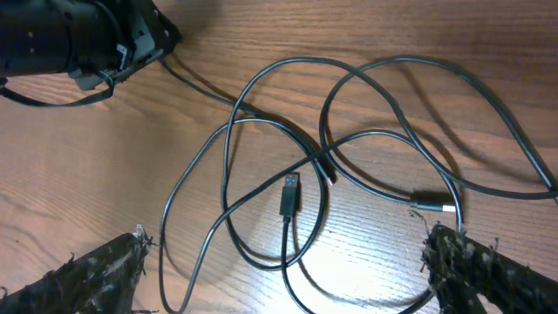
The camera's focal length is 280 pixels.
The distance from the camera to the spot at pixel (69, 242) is 43.2 centimeters.
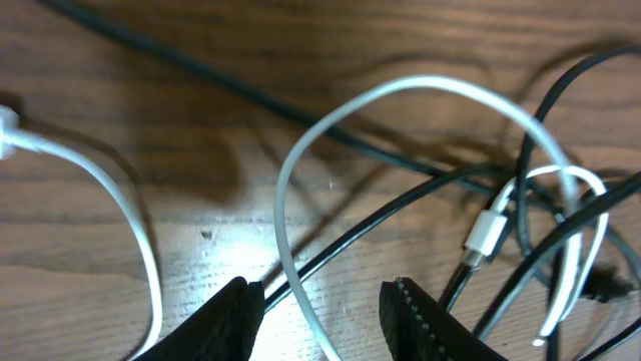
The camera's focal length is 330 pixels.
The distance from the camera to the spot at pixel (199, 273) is 12.2 centimeters.
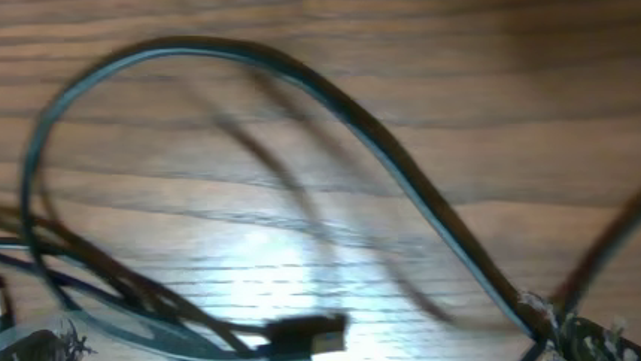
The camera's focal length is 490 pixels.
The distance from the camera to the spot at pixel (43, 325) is 19.8 centimeters.
